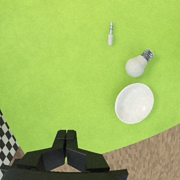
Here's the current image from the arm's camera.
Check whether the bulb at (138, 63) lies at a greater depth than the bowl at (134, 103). nope
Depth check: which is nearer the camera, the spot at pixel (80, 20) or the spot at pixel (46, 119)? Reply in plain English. The spot at pixel (80, 20) is the nearer one.
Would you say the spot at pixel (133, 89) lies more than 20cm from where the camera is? yep
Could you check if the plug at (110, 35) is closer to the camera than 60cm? yep
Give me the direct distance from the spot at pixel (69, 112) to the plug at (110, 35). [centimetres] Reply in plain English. Around 20.7cm, point to point.
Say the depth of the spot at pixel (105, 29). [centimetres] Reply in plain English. Depth: 28.5cm.
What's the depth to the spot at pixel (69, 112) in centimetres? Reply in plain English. Approximately 32.9cm.
